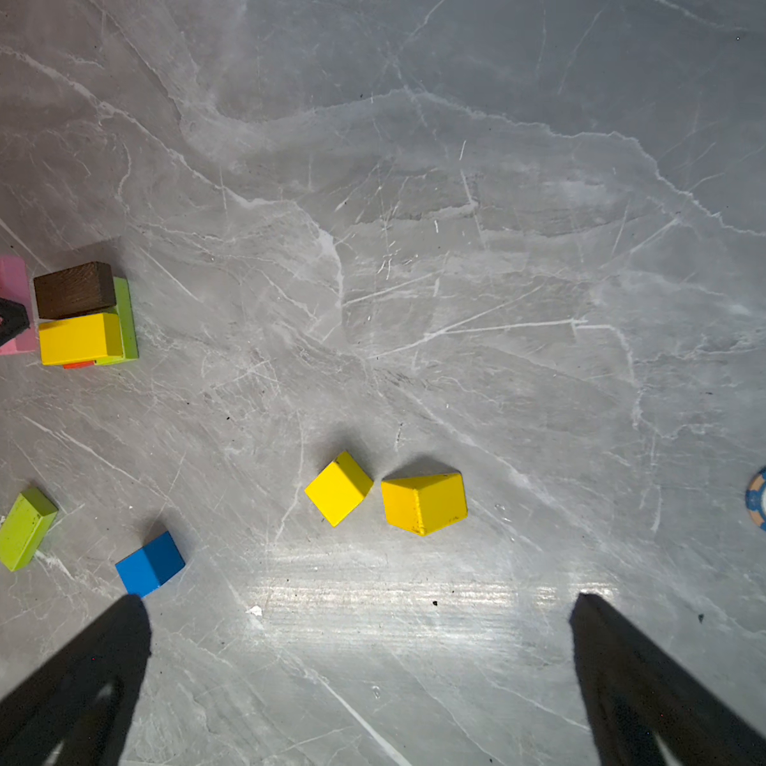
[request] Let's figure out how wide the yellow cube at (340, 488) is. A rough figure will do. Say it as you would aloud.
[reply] thirty-seven millimetres
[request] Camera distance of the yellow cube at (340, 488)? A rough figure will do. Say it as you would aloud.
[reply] two hundred seventy-five millimetres
